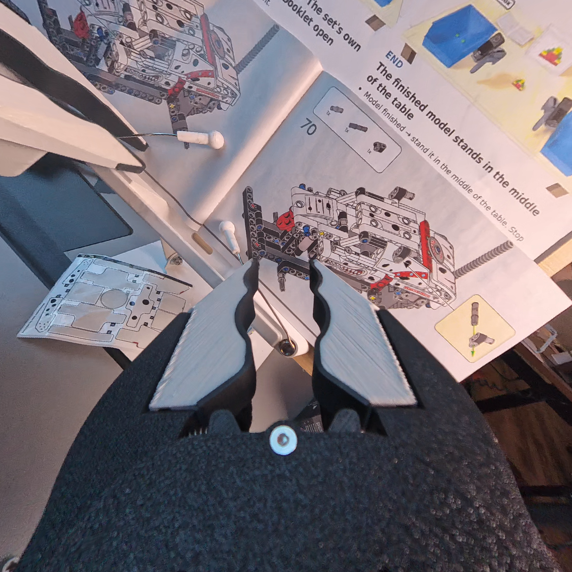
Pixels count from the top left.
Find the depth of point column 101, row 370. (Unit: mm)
Roughly 231 mm from the viewpoint.
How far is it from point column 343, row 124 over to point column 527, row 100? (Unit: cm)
Around 9.3 cm, point to point.
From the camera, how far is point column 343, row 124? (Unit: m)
Somewhere near 0.139 m.
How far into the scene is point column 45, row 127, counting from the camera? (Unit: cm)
Point column 45, row 127 sits about 11.3 cm away.
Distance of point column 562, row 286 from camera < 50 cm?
Nope
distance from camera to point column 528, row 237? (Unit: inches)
Roughly 5.2 in.
